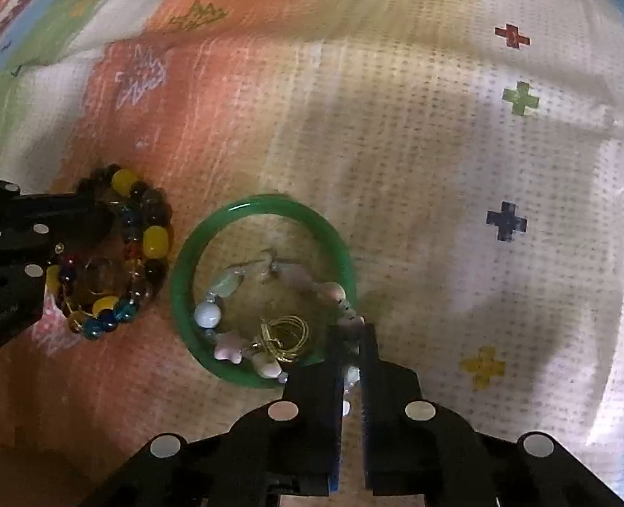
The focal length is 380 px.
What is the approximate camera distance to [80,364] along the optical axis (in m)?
0.147

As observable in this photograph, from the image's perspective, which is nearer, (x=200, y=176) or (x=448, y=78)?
(x=448, y=78)

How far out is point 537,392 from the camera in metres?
0.110

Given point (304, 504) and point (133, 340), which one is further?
point (133, 340)

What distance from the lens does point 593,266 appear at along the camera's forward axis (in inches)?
4.62

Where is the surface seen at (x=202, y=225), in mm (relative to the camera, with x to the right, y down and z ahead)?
(-46, -11, 155)

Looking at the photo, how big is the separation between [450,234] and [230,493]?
0.115m

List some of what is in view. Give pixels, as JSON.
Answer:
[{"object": "pale charm bracelet", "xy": [273, 301]}]

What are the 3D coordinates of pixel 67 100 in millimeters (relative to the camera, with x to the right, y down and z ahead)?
(-159, -94, 189)

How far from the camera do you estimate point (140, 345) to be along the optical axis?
0.146 meters

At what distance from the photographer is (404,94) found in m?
0.149

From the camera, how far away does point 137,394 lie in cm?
14.0

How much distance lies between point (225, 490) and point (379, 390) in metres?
0.047

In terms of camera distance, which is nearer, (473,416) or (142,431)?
(473,416)

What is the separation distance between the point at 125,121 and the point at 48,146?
6.2 centimetres

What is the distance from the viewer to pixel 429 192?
0.141 m

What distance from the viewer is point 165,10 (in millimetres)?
209

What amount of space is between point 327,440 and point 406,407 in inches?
0.78
